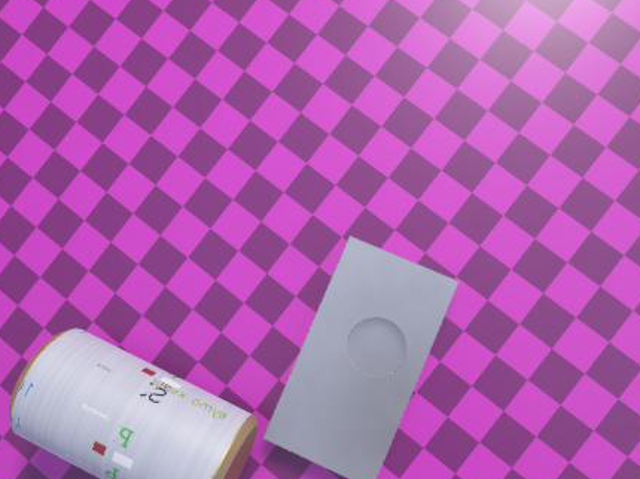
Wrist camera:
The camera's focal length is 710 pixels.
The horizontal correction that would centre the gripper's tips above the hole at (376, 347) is 5.4 cm.
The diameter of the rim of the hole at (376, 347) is 3.4 cm.
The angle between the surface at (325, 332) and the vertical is 90°.
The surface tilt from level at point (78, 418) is 2°.
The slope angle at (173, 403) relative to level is 50°.
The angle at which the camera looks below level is 81°.
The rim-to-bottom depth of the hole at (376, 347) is 0.4 cm.
